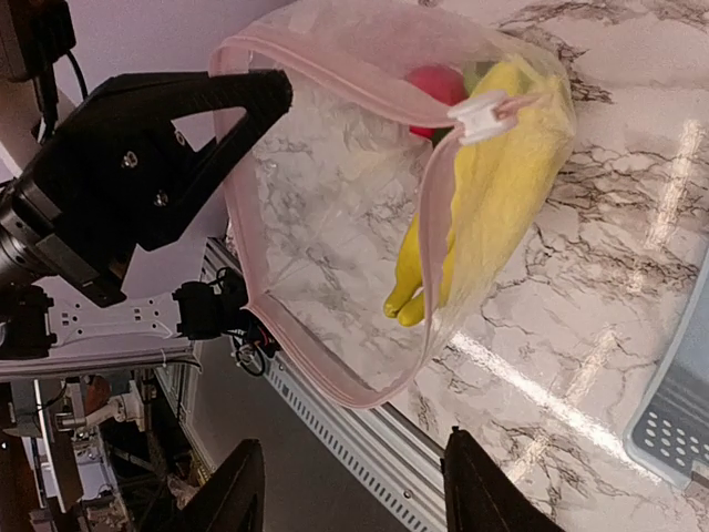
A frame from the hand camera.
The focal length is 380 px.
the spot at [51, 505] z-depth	186.4 centimeters
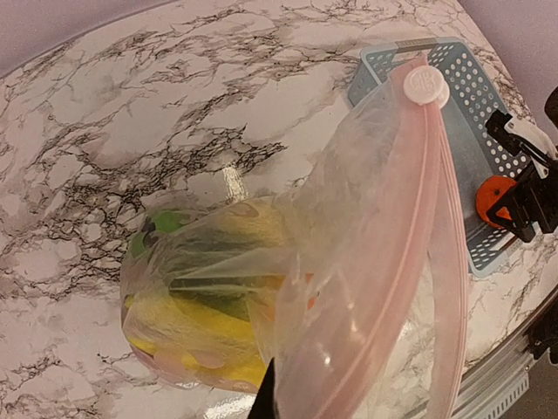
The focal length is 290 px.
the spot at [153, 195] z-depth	31.8 centimeters
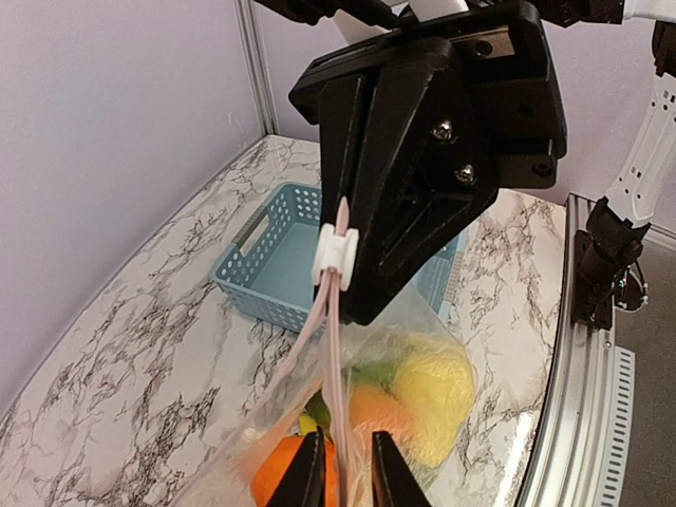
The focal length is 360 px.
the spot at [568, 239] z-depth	54.5 centimeters
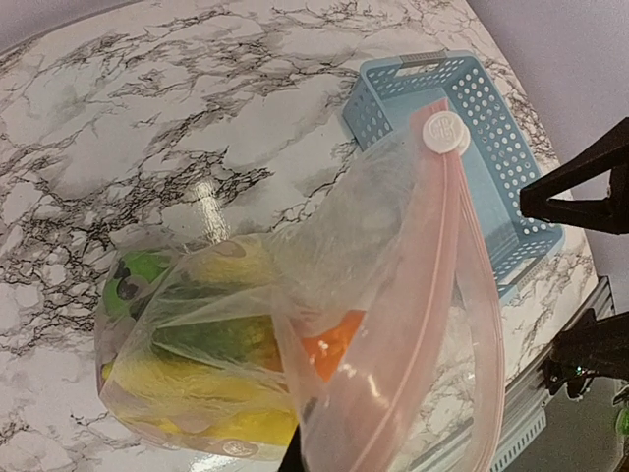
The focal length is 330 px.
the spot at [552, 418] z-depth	42.1 centimeters
